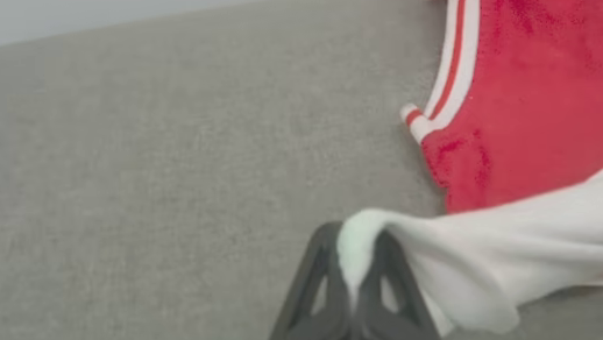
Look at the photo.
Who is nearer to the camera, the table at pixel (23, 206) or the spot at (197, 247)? The spot at (197, 247) is in front.
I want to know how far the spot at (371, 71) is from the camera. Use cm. I'd say 28.0 cm.
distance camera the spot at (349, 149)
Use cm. Close to 24.1 cm.
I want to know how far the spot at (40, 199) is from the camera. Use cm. I'd estimate 25.9 cm.
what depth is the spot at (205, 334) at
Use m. Looks like 0.193 m.
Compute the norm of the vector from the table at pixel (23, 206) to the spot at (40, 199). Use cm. Looks like 0.7 cm.
